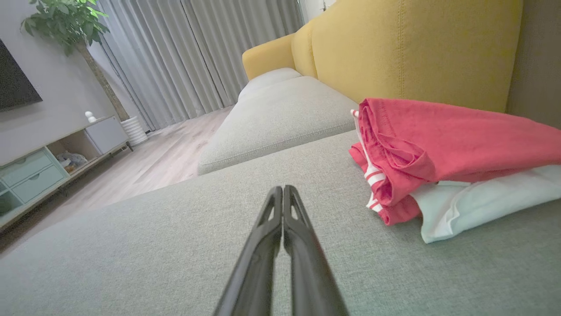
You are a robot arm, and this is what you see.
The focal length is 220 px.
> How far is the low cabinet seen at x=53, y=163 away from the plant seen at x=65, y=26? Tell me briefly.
The distance is about 1.62 m.
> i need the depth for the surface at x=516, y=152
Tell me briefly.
Roughly 0.16 m from the viewpoint.
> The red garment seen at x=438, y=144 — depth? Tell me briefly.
Close to 0.19 m.
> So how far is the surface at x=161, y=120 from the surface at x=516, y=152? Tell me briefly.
Straight line: 4.16 m.
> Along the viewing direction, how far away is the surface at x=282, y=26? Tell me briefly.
Maybe 3.06 m.
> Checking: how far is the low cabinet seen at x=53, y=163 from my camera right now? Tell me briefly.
The depth is 1.79 m.
